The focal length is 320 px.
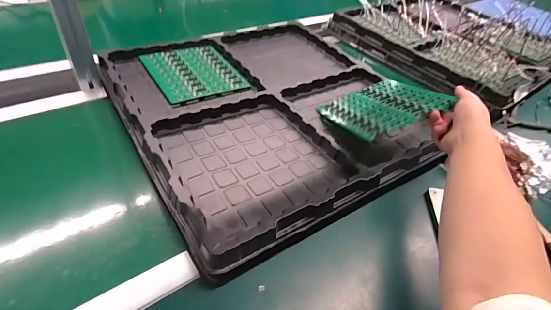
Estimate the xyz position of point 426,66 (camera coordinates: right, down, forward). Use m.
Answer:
(0.382, -0.225, 0.809)

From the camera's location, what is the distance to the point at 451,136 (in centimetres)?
44.6

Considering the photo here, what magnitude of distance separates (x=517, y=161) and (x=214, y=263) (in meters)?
0.589

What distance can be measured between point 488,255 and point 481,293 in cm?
3.6

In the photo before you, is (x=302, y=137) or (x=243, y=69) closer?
(x=302, y=137)

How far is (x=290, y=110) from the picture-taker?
60.3 cm

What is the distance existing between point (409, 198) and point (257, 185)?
0.300m

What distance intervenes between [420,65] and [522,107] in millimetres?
257

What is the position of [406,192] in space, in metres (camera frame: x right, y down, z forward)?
(0.245, 0.069, 0.598)

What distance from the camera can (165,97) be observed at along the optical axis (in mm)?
624

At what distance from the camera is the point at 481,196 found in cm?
32.9

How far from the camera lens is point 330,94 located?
69.6 centimetres

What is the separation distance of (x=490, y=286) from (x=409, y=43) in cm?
76.7

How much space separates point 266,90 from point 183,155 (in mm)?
227

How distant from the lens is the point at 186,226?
0.414 meters

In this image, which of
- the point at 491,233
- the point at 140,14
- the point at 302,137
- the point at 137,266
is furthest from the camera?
the point at 140,14

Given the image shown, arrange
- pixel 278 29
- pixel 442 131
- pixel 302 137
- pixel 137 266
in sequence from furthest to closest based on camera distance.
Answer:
pixel 278 29 → pixel 302 137 → pixel 442 131 → pixel 137 266

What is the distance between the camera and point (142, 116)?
54.2 centimetres

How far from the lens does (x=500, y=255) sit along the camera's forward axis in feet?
0.889

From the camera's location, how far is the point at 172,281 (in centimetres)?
41.3

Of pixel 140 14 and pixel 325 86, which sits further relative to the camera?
pixel 140 14

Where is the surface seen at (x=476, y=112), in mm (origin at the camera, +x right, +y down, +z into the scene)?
(267, -57, 425)

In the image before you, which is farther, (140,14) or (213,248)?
(140,14)
